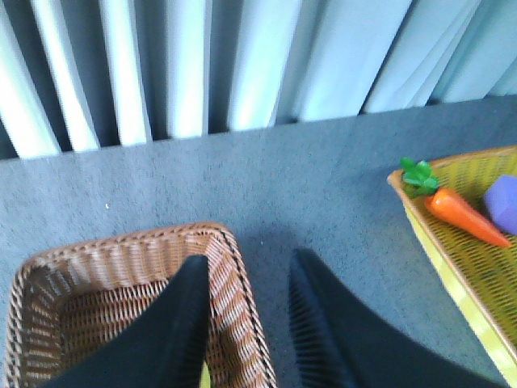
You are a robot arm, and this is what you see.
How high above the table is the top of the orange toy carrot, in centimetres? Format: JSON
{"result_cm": 6.3}
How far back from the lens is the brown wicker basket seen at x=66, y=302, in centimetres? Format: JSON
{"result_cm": 45.6}
